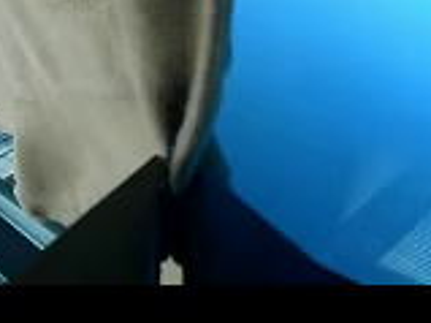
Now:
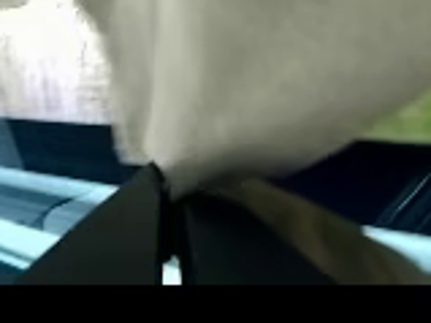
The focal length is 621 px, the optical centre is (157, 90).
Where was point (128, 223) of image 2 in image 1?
on the gripper
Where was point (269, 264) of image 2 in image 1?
on the gripper
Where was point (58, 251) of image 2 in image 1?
on the gripper
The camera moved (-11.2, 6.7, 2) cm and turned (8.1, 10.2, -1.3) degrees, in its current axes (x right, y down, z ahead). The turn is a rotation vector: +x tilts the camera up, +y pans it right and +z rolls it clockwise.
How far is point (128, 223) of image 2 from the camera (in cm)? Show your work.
Match in image 1: it moves with the camera, so can't triangulate
Depth ≈ 12.0 cm
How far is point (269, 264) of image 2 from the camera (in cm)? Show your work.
Match in image 1: it moves with the camera, so can't triangulate
Depth ≈ 10.5 cm
